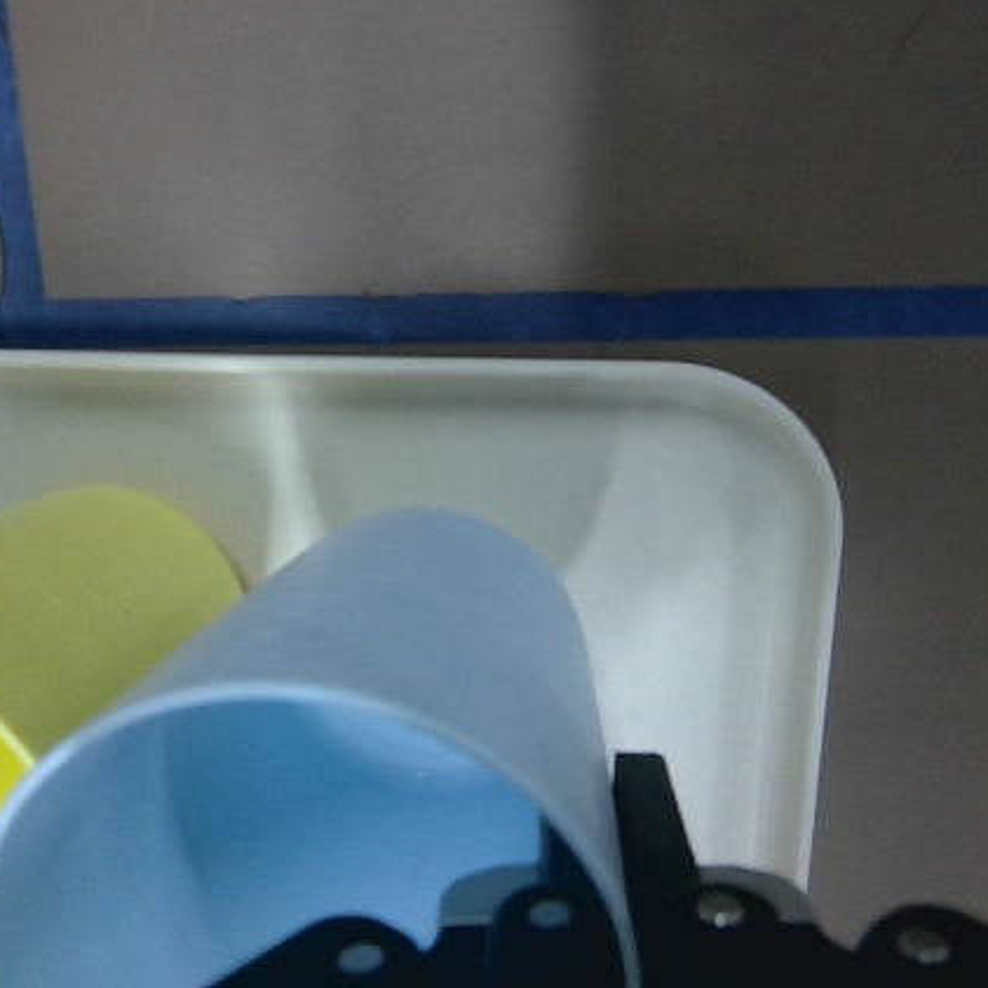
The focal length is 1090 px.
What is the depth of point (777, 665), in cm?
22.5
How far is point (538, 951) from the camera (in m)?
0.107
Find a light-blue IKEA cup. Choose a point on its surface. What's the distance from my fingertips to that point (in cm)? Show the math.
Where the fingertips would meet: pixel (602, 819), depth ≈ 16.0 cm
Light-blue IKEA cup: pixel (367, 740), depth ≈ 20.4 cm
Forward = object depth - fingertip depth = 20.4 - 16.0 = 4.4 cm
Right of the fingertips ≈ -4.1 cm
Down from the fingertips ≈ 0.1 cm
Straight-line distance = sqrt(forward^2 + right^2 + down^2) = sqrt(4.4^2 + (-4.1)^2 + 0.1^2) = 6.0 cm
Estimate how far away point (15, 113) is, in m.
0.207
